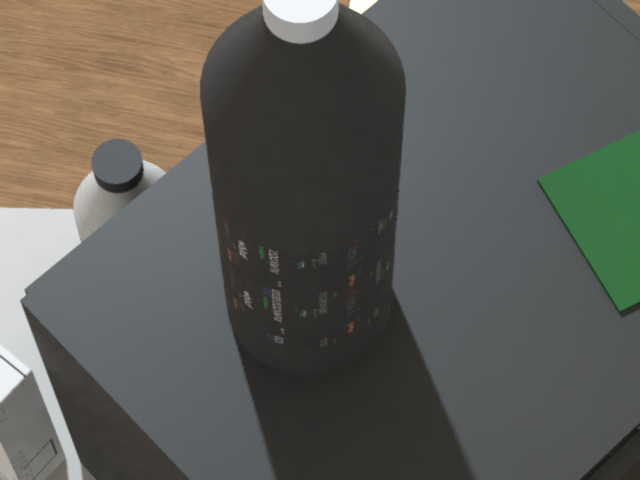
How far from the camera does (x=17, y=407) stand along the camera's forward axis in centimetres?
117.9

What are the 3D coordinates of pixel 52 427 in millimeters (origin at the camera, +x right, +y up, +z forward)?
(-169, -119, 1252)

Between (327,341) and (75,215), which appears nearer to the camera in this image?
(327,341)

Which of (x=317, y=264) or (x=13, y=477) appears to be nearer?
(x=317, y=264)

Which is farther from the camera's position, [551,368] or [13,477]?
[13,477]

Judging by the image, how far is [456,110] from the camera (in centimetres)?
110.1

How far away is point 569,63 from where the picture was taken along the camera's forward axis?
1.113 metres

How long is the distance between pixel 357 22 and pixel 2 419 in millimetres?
454

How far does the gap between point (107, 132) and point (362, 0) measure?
1.050 metres

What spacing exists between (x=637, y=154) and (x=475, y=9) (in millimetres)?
128

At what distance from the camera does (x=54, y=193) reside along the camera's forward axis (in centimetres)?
230.0

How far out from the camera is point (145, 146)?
7.628 feet

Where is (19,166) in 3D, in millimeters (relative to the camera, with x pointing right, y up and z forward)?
(-351, 86, 2315)

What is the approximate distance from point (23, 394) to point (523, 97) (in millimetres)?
343

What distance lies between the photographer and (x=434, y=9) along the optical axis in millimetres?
1128

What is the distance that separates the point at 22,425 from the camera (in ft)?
3.953

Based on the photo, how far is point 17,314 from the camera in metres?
1.353
